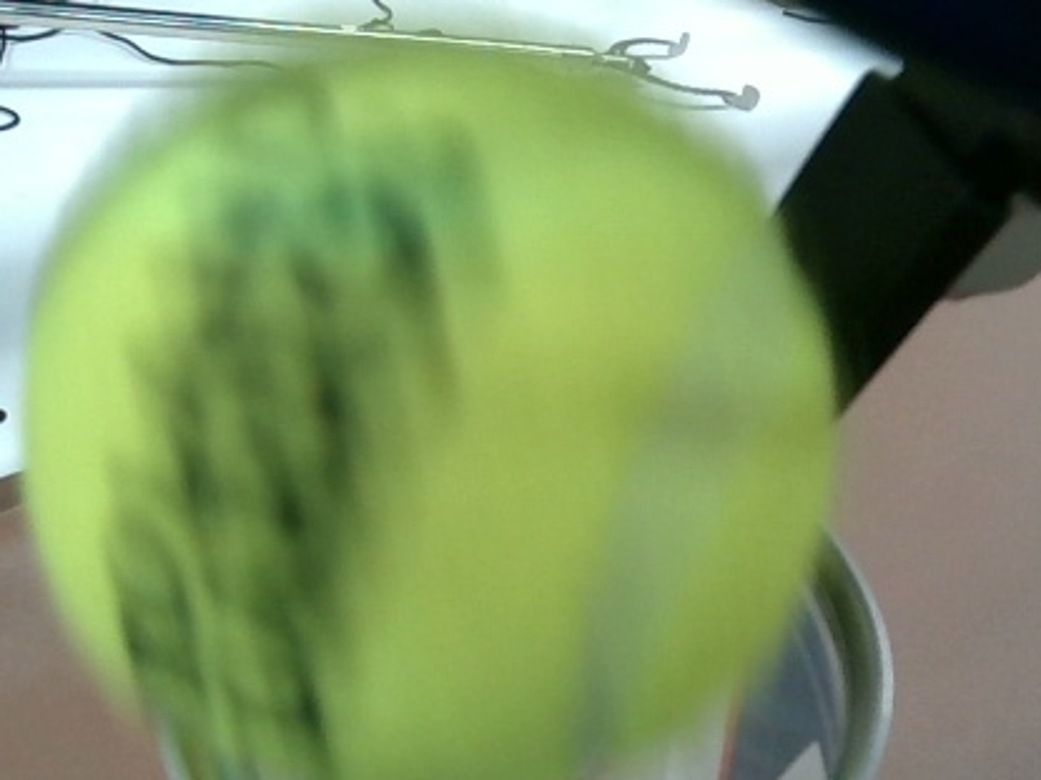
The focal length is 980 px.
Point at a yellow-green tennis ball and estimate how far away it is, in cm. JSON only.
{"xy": [430, 407], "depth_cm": 8.0}
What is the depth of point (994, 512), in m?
0.450
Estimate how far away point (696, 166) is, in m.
0.087
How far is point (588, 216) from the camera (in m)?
0.082
